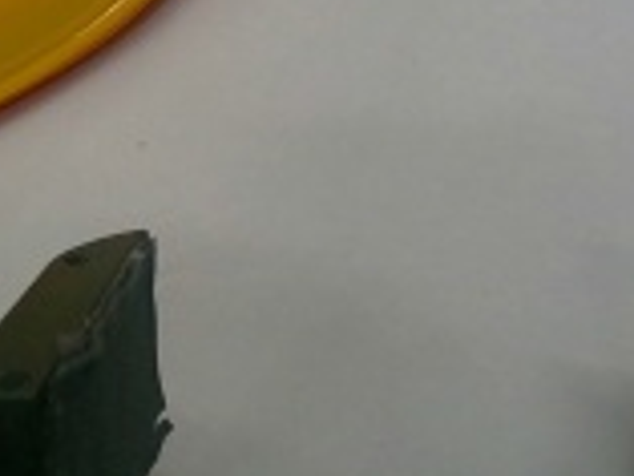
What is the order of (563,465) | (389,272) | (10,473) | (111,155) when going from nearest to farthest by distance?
(10,473) < (563,465) < (389,272) < (111,155)

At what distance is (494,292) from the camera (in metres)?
0.131

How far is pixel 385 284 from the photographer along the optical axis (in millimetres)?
134

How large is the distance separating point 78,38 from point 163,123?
25 mm

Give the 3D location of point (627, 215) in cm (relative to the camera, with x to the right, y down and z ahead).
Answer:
(4.8, -0.3, 13.6)

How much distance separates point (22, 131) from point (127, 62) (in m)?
0.024

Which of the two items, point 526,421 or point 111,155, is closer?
point 526,421

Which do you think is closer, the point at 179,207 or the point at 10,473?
the point at 10,473

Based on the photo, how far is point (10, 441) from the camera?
0.221ft

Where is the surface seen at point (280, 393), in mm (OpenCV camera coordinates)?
(-5, 22, 126)

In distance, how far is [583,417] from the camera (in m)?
0.118

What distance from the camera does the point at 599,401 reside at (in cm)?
11.9

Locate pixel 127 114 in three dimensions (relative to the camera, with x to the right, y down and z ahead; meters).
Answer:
(-0.035, -0.023, 0.162)

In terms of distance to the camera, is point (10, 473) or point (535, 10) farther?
point (535, 10)

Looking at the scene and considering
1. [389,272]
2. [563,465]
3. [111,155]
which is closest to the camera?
[563,465]

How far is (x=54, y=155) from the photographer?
15.8 centimetres

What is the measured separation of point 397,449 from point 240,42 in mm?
86

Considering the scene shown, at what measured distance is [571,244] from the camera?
0.134 meters

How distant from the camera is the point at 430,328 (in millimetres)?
129

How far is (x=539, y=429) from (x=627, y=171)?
0.155 feet

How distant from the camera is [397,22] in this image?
0.166 metres

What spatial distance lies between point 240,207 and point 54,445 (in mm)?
81
